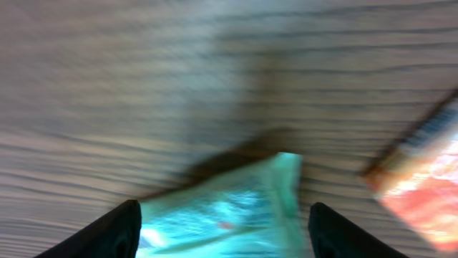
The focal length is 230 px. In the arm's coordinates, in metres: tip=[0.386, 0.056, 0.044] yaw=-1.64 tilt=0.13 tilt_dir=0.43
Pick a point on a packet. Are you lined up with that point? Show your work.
Packet: pixel (227, 218)
Spot straight below the gripper: (232, 159)
Gap right in the picture ≈ -0.002 m
Gap up in the picture ≈ -0.035 m
Picture right, in the arm's axes = (cos(yaw), sin(yaw)) = (cos(-1.64), sin(-1.64)) = (-0.069, -0.998)
Picture up, in the arm's axes = (-sin(yaw), cos(yaw)) = (0.998, -0.069)
Move = gap right × picture right + gap up × picture up = -0.002 × (-0.069, -0.998) + (-0.035) × (0.998, -0.069) = (-0.035, 0.004) m
Goal = tip + move = (0.386, 0.056) + (-0.035, 0.004) = (0.351, 0.060) m
Length of the move = √((-0.035)² + 0.004²) = 0.035 m
Lined up (within 0.02 m)? 0.035 ≥ 0.02, so no
